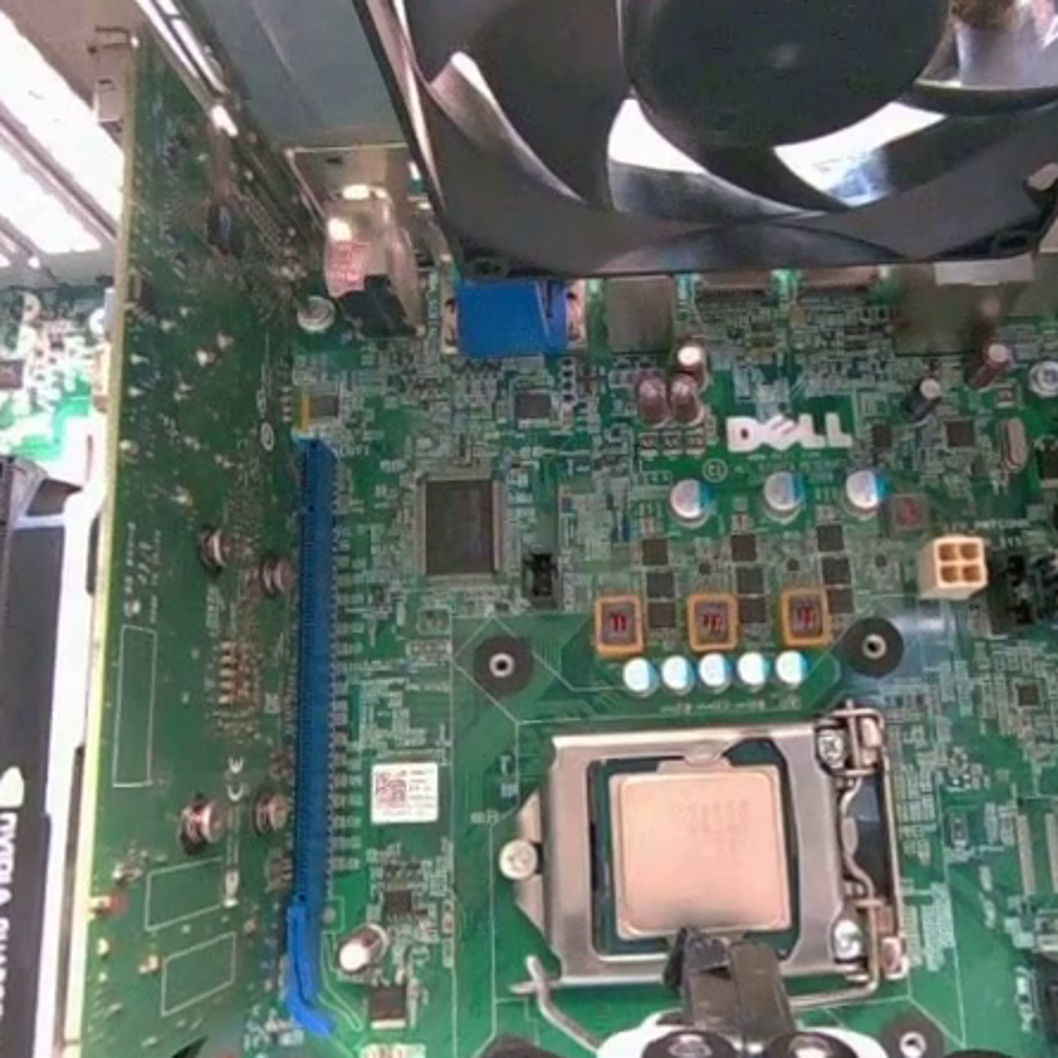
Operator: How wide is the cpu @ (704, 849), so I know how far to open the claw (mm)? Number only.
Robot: 32
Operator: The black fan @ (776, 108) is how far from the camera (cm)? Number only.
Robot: 11.6
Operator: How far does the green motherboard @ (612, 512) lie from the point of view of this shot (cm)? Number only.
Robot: 19.6
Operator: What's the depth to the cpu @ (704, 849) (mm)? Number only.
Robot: 176
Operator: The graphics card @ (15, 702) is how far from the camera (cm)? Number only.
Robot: 11.7
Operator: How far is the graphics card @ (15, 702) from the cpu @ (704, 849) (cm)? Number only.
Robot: 11.3
